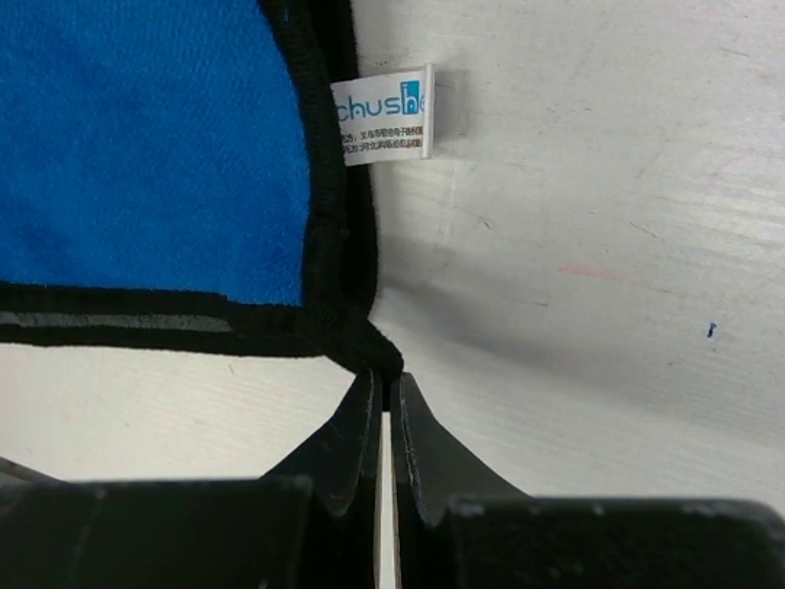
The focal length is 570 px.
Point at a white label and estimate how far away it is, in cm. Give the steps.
Location: (384, 118)
Edge pixels: (382, 75), (396, 161)
Size in pixels = √((396 - 382)² + (161 - 75)²) = 87 px
Physical size ≈ 2.0 cm
Depth = focal length · physical size / size in pixels = 570 · 2.0 / 87 = 13.1 cm
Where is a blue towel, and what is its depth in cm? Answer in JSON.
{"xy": [90, 133], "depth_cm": 16.4}
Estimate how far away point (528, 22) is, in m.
0.12
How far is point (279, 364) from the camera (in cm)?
19.6
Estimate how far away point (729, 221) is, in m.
0.13
